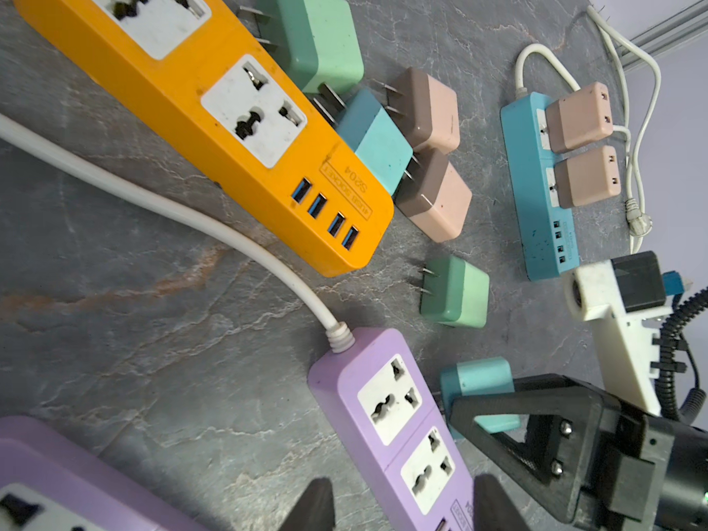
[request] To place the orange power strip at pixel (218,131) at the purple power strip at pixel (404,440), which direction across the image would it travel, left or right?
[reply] right
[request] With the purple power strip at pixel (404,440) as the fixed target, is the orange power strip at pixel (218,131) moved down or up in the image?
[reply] down
